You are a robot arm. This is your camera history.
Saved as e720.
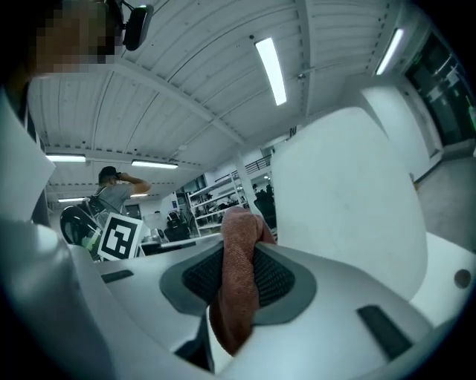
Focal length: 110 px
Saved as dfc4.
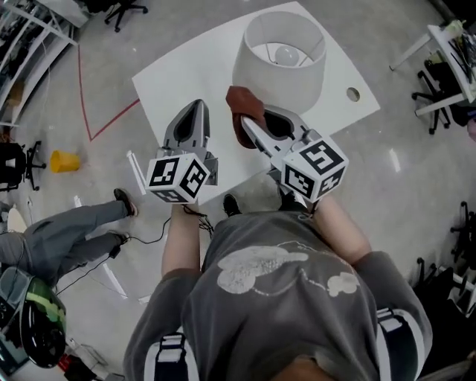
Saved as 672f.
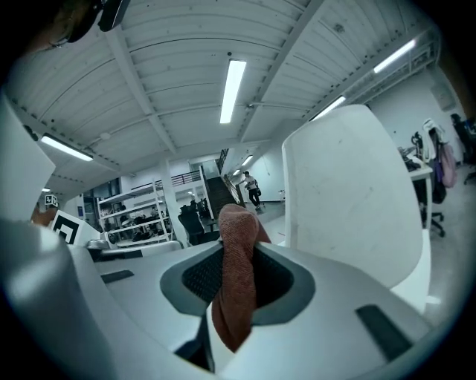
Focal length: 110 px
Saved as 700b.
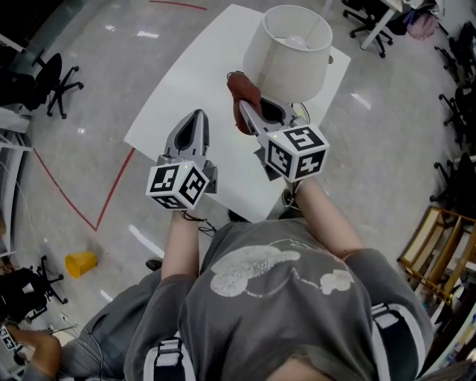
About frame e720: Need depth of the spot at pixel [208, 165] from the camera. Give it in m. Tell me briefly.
4.02m from the camera.

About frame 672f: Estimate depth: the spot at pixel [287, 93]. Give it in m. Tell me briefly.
Looks like 1.91m.

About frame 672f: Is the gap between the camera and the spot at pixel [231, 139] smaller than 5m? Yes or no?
Yes

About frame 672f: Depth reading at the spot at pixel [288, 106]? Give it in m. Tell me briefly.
Looks like 2.32m.

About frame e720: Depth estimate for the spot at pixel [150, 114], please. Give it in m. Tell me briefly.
The spot at pixel [150, 114] sits about 1.46m away.

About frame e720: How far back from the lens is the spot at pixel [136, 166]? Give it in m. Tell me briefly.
Depth: 2.53m.

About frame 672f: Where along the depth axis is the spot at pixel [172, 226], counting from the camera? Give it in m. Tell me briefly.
Roughly 2.61m.

